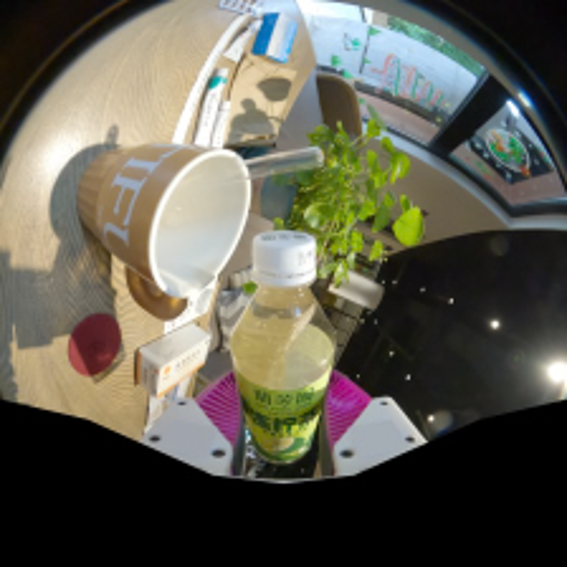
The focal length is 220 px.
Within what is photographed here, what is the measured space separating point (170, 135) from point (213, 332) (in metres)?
1.078

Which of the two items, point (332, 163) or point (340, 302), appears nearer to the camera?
point (332, 163)

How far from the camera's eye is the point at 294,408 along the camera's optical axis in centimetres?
9.8

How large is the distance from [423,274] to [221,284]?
3582mm

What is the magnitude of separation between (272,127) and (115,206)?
29.1 centimetres

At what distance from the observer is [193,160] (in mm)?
83

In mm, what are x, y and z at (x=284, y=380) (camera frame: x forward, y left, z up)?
(90, 0, -43)

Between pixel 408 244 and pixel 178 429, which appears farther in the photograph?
pixel 408 244

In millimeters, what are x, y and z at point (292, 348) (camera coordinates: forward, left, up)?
(92, -3, -28)

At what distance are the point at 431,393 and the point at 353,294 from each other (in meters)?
3.233

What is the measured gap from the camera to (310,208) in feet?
0.863

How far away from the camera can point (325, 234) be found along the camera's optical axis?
29.5cm

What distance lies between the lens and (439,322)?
2.538 meters

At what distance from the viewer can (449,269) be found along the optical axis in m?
2.536

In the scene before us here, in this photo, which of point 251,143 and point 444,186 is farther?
point 444,186

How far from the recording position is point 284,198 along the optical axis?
0.300 metres

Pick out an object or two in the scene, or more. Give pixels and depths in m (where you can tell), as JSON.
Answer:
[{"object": "light wooden worktop", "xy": [64, 292]}, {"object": "green leafy potted plant", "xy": [355, 191], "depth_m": 0.284}]

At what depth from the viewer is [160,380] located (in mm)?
266
